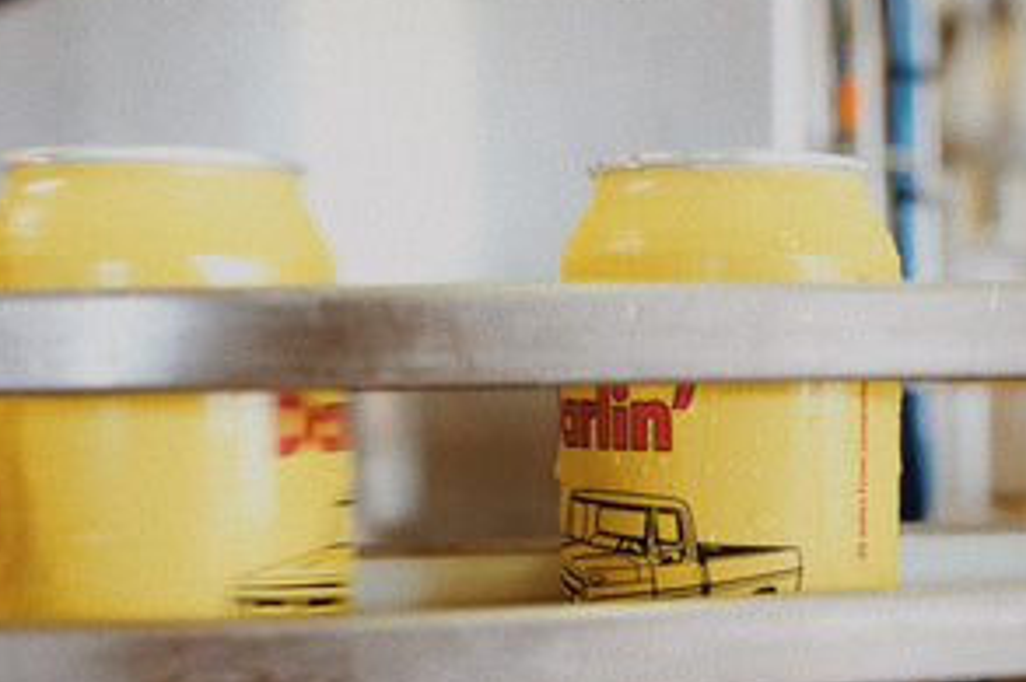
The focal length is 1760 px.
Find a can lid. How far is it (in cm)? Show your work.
Pixel: (148, 155)
Opposite edges: (5, 155), (299, 169)
Size in pixels = sqrt((299 - 5)^2 + (169 - 155)^2) = 294 px
True size: about 5.3 cm
Distance = focal length * true size / size in pixels = 1760 * 5.3 / 294 = 31.7 cm
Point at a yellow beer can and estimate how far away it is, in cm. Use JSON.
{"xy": [162, 484], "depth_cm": 30.8}
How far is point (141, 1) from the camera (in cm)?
48.3
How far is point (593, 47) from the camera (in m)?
0.484
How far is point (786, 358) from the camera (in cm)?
29.0
